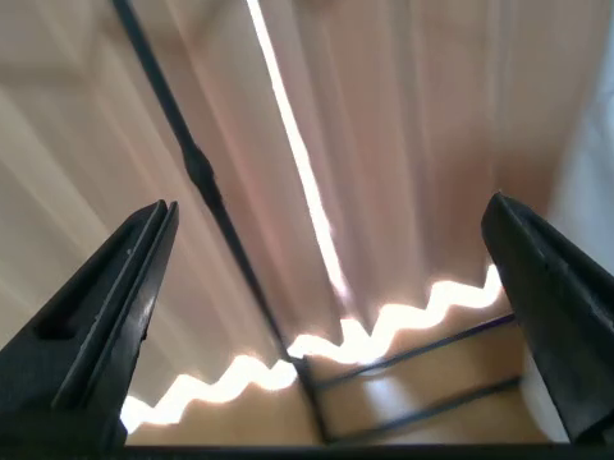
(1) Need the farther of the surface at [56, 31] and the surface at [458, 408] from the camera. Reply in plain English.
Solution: Of the surface at [56, 31] and the surface at [458, 408], the one with the larger depth is the surface at [458, 408].
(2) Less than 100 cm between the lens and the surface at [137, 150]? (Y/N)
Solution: Y.
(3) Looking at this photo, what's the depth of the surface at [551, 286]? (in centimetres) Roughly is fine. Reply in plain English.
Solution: The camera is separated from the surface at [551, 286] by 12 cm.
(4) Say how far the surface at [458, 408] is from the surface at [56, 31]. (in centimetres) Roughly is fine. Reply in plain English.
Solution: As the crow flies, the surface at [458, 408] to the surface at [56, 31] is 111 cm.
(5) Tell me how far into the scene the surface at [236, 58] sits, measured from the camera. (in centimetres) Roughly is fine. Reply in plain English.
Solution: Measured from the camera, the surface at [236, 58] is 64 cm away.
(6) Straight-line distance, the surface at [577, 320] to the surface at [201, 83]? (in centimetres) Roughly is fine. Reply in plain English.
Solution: The surface at [201, 83] lies at a distance from the surface at [577, 320] of about 69 cm.
